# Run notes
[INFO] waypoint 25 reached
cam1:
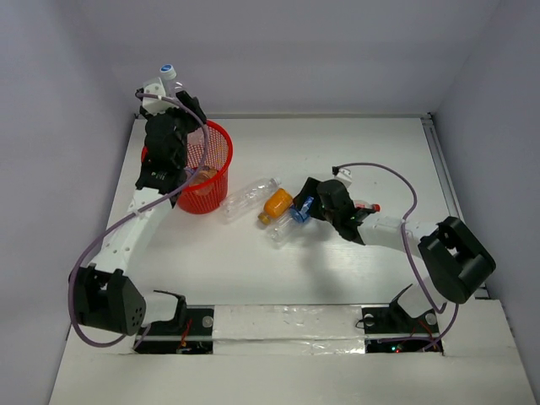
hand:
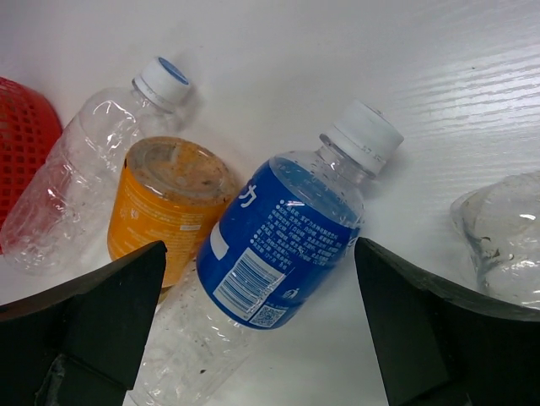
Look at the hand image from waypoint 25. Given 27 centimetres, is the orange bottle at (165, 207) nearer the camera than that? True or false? True.
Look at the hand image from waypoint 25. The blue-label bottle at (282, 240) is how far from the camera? Around 14.6 centimetres.
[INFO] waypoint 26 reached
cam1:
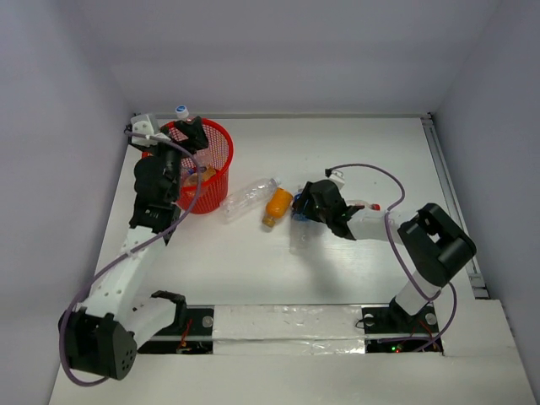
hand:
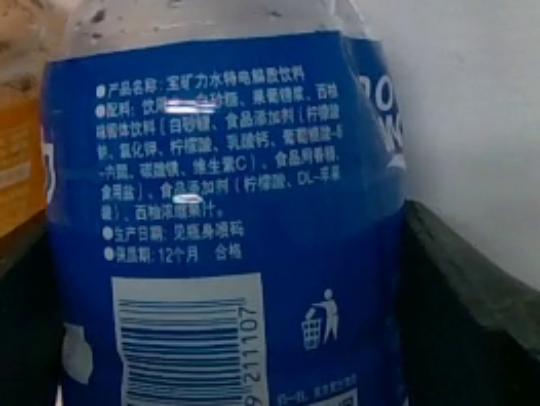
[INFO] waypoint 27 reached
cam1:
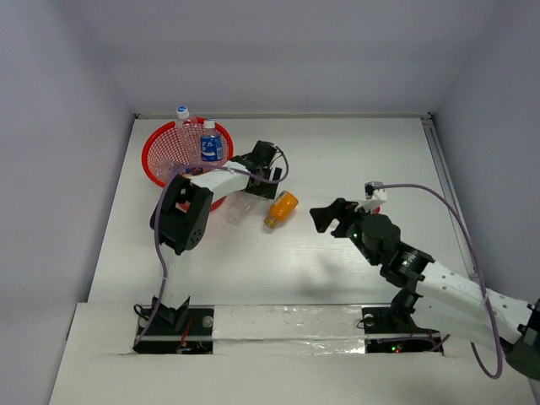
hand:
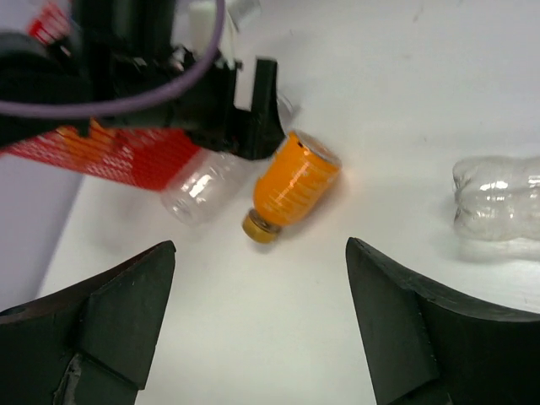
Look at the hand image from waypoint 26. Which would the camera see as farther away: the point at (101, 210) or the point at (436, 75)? The point at (436, 75).
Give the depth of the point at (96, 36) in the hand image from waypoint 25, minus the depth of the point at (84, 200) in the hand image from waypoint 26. 18.7 centimetres.
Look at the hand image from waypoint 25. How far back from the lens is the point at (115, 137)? Around 22.9 centimetres.
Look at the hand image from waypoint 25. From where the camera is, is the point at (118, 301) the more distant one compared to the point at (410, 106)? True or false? False.
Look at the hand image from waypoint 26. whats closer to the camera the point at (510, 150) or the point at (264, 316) The point at (264, 316).
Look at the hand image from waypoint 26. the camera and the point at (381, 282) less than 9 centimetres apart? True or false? False.
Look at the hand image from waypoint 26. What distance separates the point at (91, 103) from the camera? Around 11.1 centimetres.
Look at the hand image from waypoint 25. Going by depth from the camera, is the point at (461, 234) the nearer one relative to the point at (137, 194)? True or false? True.
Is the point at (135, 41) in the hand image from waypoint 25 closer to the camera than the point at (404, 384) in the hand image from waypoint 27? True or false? False.
